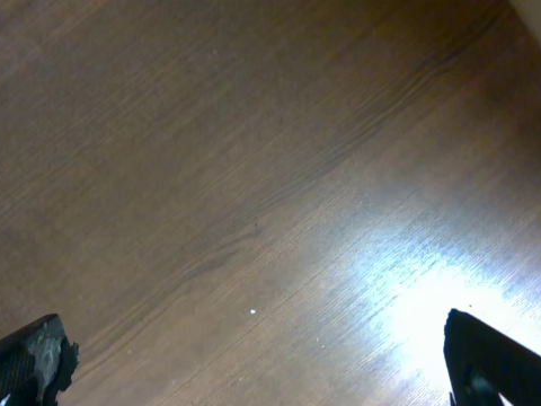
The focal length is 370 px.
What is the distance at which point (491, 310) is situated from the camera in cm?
43.3

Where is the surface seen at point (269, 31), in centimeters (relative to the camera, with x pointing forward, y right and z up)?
(37.8, -0.1, 17.8)

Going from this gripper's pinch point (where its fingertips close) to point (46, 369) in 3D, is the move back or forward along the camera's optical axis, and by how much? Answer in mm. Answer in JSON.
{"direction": "back", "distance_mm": 18}

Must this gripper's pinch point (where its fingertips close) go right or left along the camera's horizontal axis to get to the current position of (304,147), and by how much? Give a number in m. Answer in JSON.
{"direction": "right", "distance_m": 0.043}

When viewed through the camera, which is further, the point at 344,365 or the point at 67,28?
the point at 344,365

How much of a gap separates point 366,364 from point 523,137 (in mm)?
310

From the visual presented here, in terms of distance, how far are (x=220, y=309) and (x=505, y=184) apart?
0.346 m

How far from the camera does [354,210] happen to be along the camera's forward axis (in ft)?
1.312

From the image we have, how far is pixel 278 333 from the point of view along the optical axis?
0.389 m

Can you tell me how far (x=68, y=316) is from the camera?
1.144 ft

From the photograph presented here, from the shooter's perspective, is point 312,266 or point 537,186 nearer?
point 312,266

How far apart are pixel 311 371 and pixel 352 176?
214 millimetres

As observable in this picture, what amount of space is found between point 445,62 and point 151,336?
0.430m

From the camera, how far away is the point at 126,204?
0.356 meters

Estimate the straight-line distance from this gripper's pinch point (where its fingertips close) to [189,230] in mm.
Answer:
284

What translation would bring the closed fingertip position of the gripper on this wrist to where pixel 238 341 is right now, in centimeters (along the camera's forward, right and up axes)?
(28.7, -2.6, -11.0)

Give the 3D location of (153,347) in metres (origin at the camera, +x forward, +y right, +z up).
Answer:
(0.365, -0.119, -0.148)

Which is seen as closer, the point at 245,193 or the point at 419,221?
the point at 245,193

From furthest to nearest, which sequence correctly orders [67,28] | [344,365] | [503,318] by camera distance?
[503,318] > [344,365] > [67,28]

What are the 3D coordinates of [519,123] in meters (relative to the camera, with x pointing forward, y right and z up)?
(0.432, 0.279, 0.090)

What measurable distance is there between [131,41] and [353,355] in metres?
0.403

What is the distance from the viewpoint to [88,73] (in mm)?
347

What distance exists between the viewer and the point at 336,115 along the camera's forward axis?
1.290 feet

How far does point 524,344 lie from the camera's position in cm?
44.1

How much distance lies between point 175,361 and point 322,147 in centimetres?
27.1

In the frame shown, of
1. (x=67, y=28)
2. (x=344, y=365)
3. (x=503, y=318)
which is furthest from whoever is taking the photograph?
(x=503, y=318)

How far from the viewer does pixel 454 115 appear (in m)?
0.417
